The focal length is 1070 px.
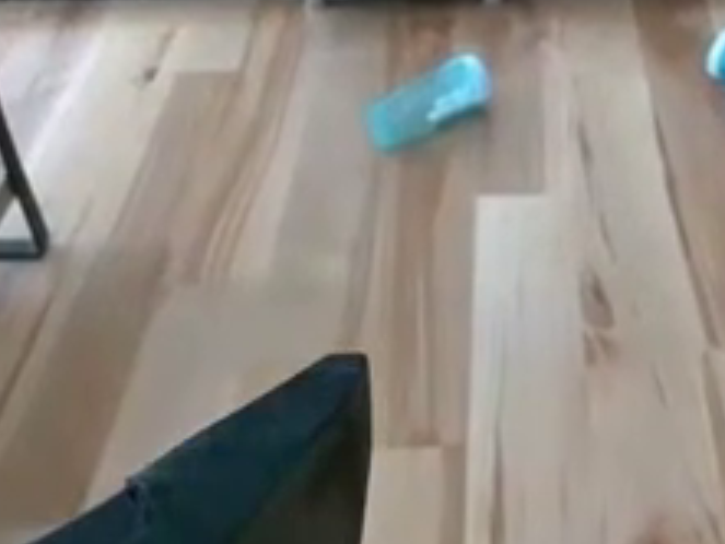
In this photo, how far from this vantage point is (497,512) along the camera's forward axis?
360 mm

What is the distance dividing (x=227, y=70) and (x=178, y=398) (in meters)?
0.234

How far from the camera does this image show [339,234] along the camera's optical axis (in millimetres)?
478

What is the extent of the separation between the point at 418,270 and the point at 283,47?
0.674 feet

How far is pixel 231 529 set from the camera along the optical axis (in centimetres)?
7.1

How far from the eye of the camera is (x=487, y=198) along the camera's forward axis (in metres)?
0.483

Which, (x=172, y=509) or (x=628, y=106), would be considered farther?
(x=628, y=106)

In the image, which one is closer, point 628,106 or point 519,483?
point 519,483

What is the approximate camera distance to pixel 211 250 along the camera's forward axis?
48.1 centimetres

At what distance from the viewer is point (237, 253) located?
1.564ft

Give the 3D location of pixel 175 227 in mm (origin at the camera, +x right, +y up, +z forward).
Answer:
(-81, 20, 496)

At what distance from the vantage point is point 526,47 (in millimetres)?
577

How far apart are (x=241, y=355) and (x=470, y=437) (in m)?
0.100

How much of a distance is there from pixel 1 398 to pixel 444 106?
9.27 inches

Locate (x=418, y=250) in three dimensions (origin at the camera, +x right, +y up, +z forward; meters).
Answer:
(0.026, 0.009, 0.464)

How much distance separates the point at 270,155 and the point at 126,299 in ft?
0.356

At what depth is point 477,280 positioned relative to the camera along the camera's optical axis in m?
0.445

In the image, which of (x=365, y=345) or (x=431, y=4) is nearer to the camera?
(x=365, y=345)

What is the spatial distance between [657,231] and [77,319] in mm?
247

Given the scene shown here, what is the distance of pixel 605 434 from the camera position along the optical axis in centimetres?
37.7

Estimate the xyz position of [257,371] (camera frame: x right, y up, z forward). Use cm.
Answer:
(-3.8, -3.8, 42.3)

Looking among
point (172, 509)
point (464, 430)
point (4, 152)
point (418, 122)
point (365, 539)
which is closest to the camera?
point (172, 509)

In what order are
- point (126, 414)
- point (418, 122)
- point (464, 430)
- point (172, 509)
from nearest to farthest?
point (172, 509) → point (464, 430) → point (126, 414) → point (418, 122)
